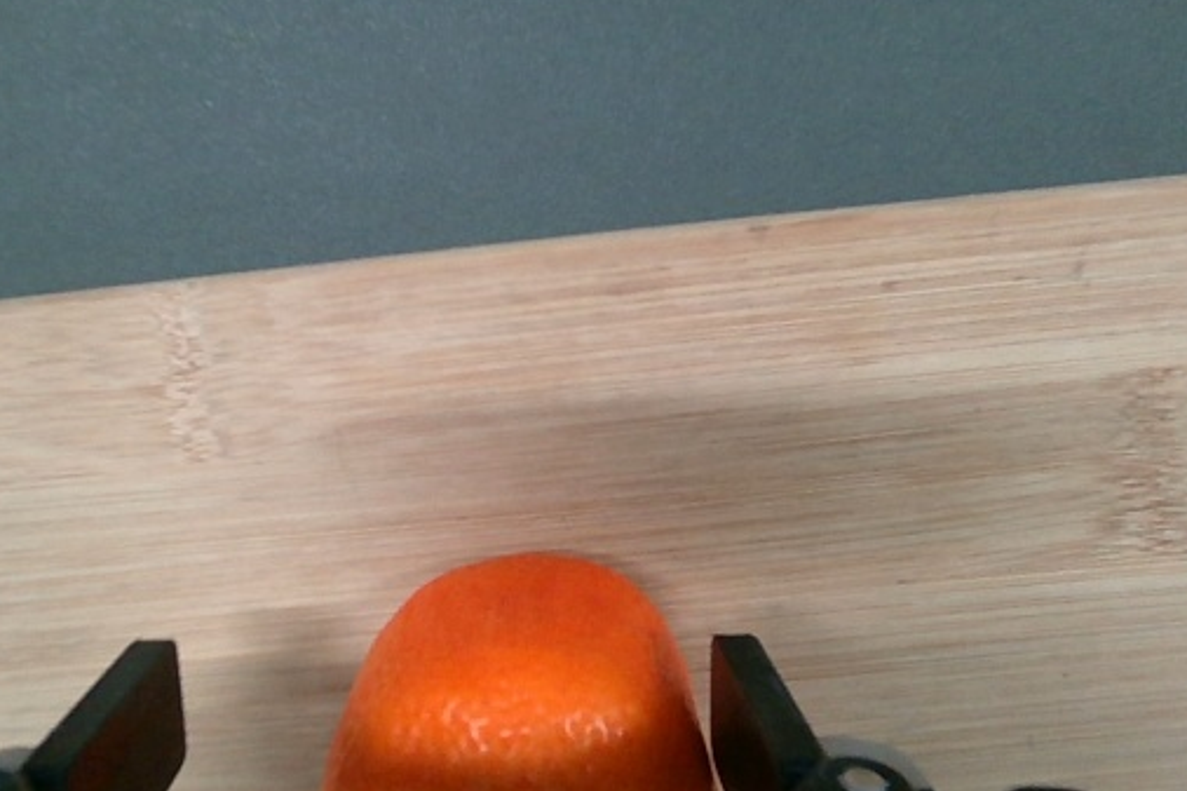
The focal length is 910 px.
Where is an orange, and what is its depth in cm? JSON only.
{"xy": [517, 764], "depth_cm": 12.8}
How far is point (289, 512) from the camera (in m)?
0.18
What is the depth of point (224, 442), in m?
0.18
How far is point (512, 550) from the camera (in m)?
0.18
